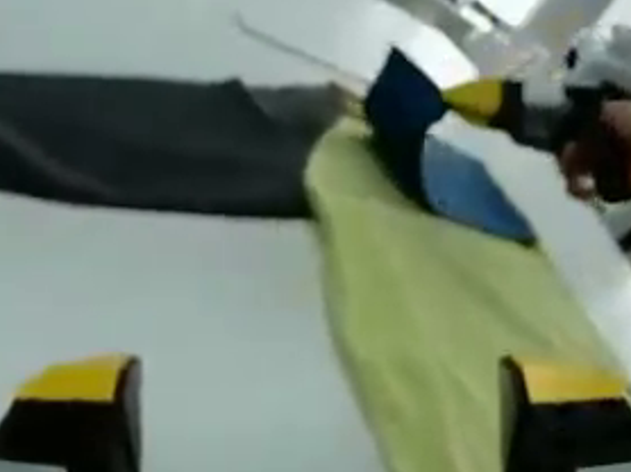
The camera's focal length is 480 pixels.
Q: distance between the surface at column 268, row 94 and the surface at column 443, row 407 in centimetres? Return JSON.
=> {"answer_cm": 28.7}
From this vantage point, how far off is the surface at column 268, row 94 in centimetres? Return JSON.
=> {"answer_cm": 40.3}
So how far is the surface at column 421, row 7 from the surface at column 427, row 398 in centimetres? Return JSON.
=> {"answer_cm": 284.1}
So how far away from us is the surface at column 443, row 407 in this picture in centimetres? Return JSON.
=> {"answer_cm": 26.5}
the surface at column 427, row 398 or the surface at column 380, row 212 nearer to camera
Return JSON.
=> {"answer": "surface at column 427, row 398"}
